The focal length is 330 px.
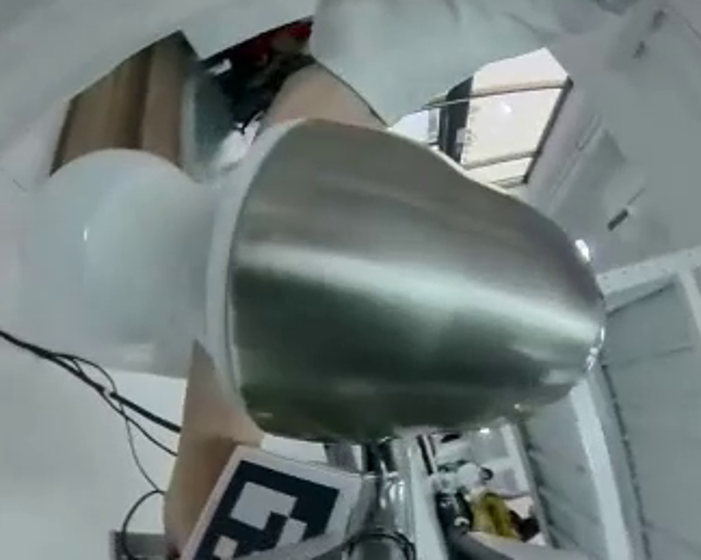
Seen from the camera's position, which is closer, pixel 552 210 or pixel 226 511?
pixel 226 511

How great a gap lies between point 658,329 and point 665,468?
50.8cm

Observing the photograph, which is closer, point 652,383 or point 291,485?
point 291,485

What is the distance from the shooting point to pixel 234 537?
10.2cm

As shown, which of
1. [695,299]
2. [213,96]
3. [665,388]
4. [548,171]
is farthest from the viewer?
[548,171]

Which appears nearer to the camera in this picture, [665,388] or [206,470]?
[206,470]

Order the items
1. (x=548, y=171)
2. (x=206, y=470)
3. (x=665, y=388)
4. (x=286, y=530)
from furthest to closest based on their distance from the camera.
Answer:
(x=548, y=171), (x=665, y=388), (x=206, y=470), (x=286, y=530)

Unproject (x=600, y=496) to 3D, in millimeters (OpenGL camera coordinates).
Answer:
(525, -435, -457)

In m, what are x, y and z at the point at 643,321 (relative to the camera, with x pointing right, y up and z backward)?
(0.907, -0.075, -0.776)

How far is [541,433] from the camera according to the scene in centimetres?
81.9

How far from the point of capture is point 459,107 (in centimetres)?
462.9

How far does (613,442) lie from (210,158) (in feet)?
9.93

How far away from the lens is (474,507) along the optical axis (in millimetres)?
782

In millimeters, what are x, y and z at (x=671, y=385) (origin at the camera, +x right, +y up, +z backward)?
(955, -259, -655)

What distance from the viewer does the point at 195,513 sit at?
0.13 meters

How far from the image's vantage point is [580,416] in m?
0.54

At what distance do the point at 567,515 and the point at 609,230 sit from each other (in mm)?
5517

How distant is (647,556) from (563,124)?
6.41m

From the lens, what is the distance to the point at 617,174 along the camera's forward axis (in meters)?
4.06

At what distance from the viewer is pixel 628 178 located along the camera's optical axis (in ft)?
12.56

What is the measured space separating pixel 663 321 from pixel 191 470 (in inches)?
44.14

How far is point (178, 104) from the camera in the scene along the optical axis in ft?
6.81

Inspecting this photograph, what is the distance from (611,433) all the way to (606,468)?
2.248 ft
